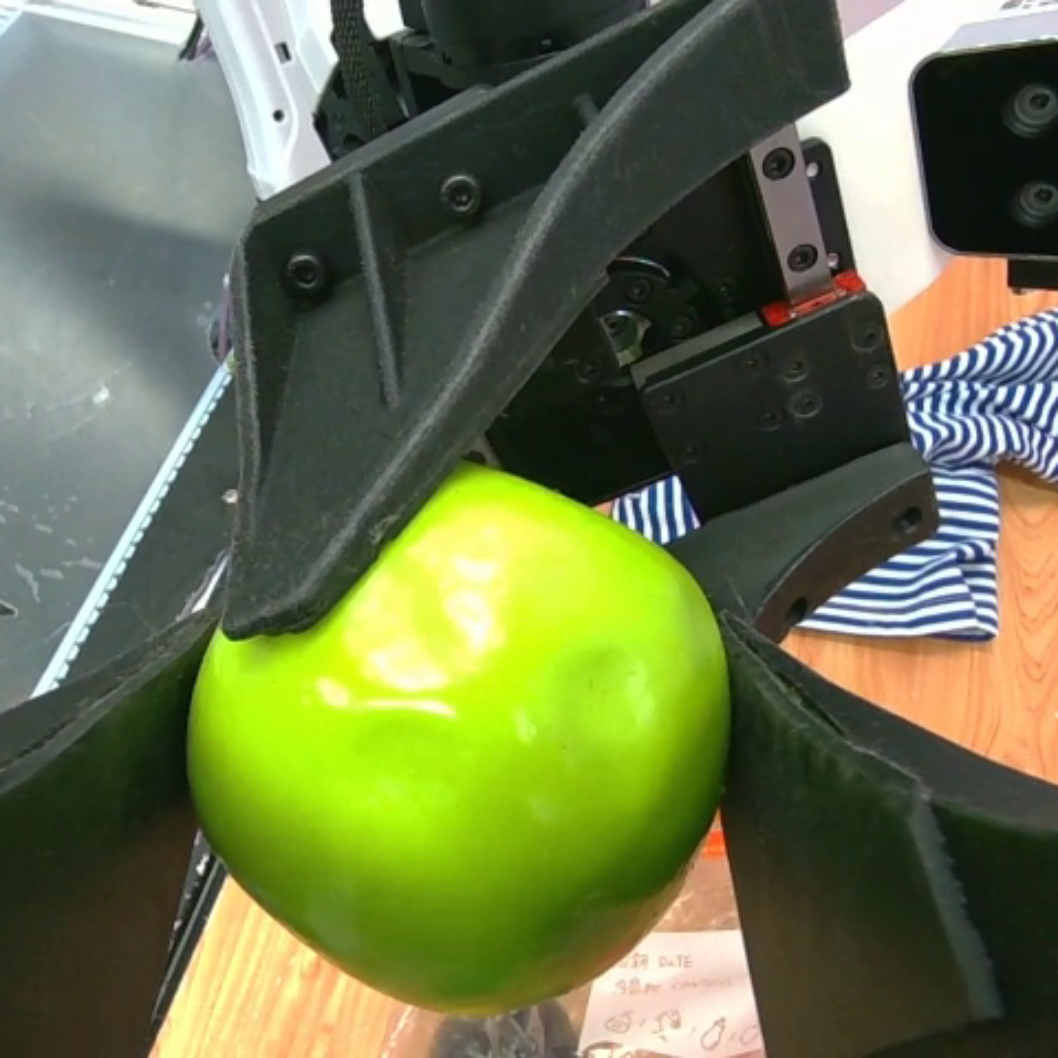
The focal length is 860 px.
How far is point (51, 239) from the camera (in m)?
0.62
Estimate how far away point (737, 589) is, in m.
0.18
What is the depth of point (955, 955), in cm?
6.5
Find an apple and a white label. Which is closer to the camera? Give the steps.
Apple: at (457, 781), depth ≈ 9.6 cm
White label: at (677, 1001), depth ≈ 33.0 cm
Comparison: 9.6 < 33.0
Answer: apple
